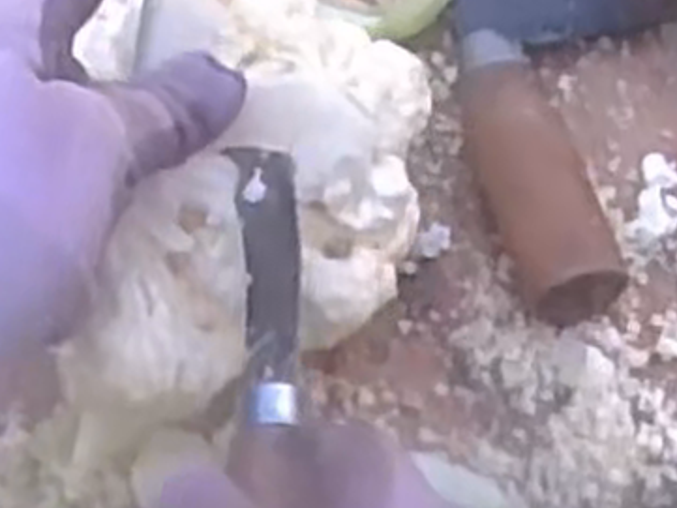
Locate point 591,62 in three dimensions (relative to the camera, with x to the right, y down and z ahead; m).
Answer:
(0.084, -0.063, 0.487)

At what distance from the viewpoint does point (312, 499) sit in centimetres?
33.1

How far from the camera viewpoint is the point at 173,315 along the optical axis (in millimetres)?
400

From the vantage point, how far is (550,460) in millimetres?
423

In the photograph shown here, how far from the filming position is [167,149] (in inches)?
14.27

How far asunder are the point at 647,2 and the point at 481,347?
13.3 cm

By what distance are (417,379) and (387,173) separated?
70 millimetres

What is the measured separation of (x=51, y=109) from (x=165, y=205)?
6.4cm

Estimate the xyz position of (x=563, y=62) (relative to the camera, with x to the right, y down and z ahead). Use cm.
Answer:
(7.5, -6.3, 48.9)

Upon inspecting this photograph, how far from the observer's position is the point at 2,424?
17.18 inches

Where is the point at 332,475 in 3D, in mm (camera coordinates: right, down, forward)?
(-1, 48, 335)

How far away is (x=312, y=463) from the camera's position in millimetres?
340

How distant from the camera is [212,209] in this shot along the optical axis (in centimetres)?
39.3

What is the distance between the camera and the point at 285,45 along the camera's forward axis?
409mm

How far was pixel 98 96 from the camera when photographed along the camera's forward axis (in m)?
0.342
